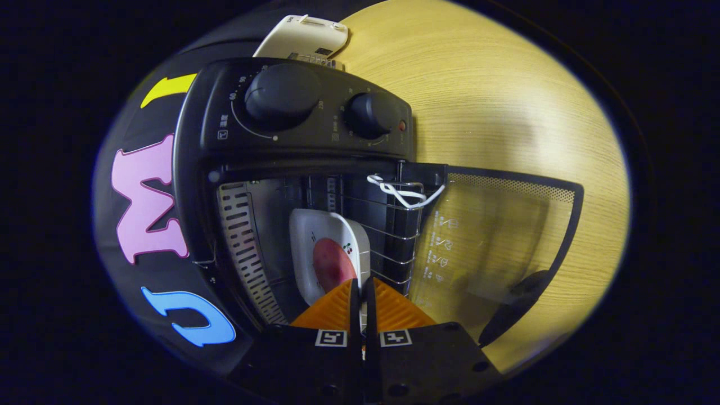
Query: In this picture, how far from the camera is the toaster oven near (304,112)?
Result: 7.0 cm.
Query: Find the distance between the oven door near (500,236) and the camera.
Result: 13.7 cm.
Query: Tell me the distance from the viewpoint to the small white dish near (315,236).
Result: 20.5 cm.
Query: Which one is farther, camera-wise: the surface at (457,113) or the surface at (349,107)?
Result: The surface at (457,113).
